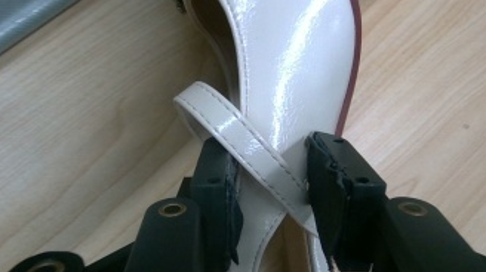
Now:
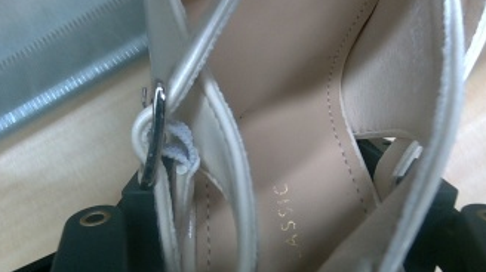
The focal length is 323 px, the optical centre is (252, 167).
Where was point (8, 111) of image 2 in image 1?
out of view
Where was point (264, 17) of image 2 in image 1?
out of view
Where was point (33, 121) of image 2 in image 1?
[19, 42]
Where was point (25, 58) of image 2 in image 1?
out of view
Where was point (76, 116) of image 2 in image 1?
[62, 35]
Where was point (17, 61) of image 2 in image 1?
out of view
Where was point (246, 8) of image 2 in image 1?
out of view
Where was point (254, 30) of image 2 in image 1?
out of view
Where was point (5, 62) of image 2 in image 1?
out of view
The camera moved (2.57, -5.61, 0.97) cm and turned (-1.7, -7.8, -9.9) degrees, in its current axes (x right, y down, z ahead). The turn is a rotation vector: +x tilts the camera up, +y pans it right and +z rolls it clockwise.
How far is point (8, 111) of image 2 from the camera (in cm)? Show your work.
Same point in image 1: out of view, so can't triangulate
Estimated depth ≈ 13.9 cm
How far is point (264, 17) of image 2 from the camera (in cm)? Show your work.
Same point in image 1: out of view, so can't triangulate
Estimated depth ≈ 9.9 cm
